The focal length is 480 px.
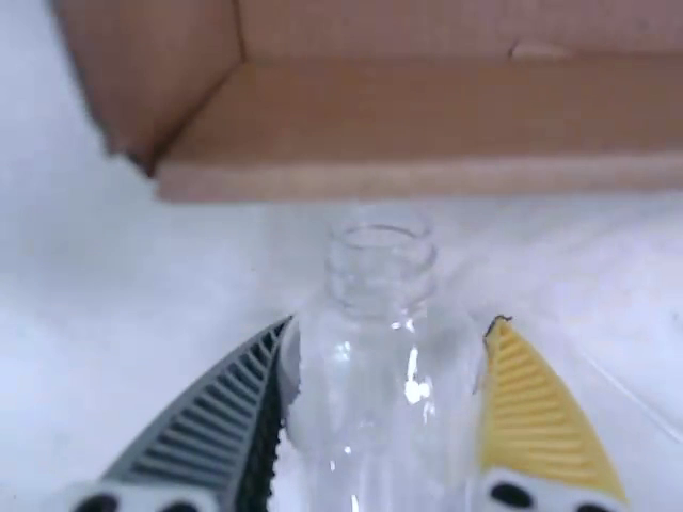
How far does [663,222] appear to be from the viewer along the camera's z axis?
116 mm

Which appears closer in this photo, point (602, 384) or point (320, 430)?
point (320, 430)

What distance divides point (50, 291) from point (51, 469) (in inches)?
3.00

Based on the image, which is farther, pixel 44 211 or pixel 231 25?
pixel 44 211

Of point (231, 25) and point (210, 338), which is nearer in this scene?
point (231, 25)

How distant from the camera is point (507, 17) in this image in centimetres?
9.1

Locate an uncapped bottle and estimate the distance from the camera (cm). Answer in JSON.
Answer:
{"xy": [372, 373], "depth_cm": 10.4}

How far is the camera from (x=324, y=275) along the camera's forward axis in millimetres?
121

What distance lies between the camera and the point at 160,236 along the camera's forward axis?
11.8cm

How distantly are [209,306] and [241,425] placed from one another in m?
0.046

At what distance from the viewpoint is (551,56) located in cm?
9.4

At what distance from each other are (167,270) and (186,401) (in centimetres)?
4.1

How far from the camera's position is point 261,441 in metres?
0.092

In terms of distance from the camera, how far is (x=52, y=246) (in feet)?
0.393

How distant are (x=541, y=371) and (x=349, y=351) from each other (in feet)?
0.131

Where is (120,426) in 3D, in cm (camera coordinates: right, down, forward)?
(-7.0, 5.3, 15.2)

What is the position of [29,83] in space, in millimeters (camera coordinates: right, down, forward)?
(-65, -36, 100)

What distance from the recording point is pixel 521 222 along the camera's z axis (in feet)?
0.381
